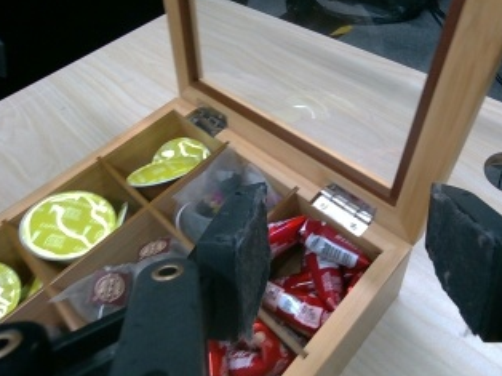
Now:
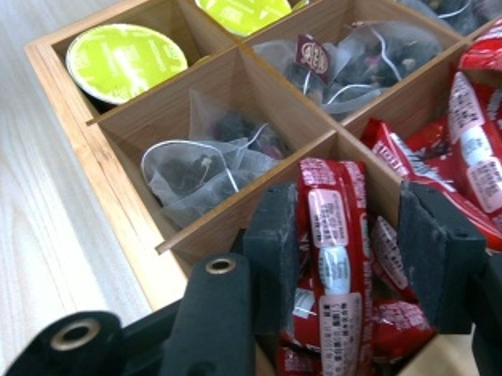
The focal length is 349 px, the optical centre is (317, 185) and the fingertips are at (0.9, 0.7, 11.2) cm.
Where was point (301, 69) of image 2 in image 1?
[96, 304]
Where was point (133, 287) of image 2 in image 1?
out of view
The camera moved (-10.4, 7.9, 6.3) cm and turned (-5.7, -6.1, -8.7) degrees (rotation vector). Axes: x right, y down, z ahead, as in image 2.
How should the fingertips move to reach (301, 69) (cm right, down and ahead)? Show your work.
In image 1: (96, 304)
Lens distortion: small
Corrected for the turn = (96, 304) rotated by (5.7, 6.1, 8.7) degrees = (138, 232)
Disparity in x = 138 − 301 = -163 px
Pixels from centre = 138 − 317 = -179 px
Depth = (focal length × move right − pixels from centre × move ahead) / disparity = (349 × (-10.4) − (-179) × 6.3) / (-163) = (-3629.6 − (-1127.7)) / (-163) = -2501.9 / (-163) = 15.3 cm
Right of the camera = (x − centre x) × depth / focal length = (301 − 317) × 15.3 / 349 = -0.7 cm
Down from the camera = (y − centre y) × depth / focal length = (69 − 185) × 15.3 / 349 = -5.1 cm
Offset = (right, down, depth) − fingertips = (-0.7, -5.1, 15.3) − (0.9, 0.7, 11.2) = (-1.6, -5.8, 4.1) cm
Is that point where the fingertips would close? no
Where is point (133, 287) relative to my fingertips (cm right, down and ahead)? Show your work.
In image 1: out of view, so can't triangulate
Depth by eye ≈ 17.8 cm
Right of the camera ≈ -9.5 cm
Down from the camera ≈ 5.3 cm
Offset = (right, down, depth) − fingertips = (-9.5, 5.3, 17.8) − (0.9, 0.7, 11.2) = (-10.4, 4.6, 6.6) cm
Is that point where the fingertips would close? no
